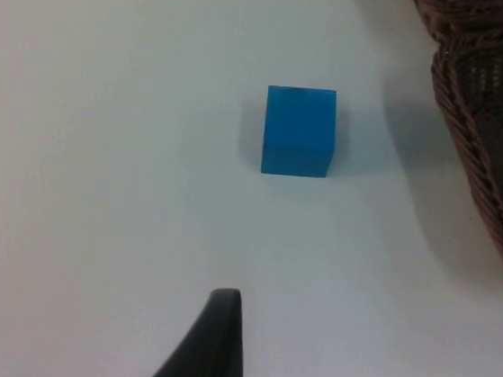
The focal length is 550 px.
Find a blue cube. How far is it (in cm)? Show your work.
Location: (300, 114)
Endpoints: (296, 174), (303, 88)
Size in the image = sqrt((303 - 296)^2 + (174 - 88)^2) = 86 px
Real size ≈ 6.4 cm
Depth = focal length * real size / size in the image = 550 * 6.4 / 86 = 40.9 cm
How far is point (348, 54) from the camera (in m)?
0.471
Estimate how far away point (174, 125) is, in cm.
43.5
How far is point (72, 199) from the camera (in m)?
0.406
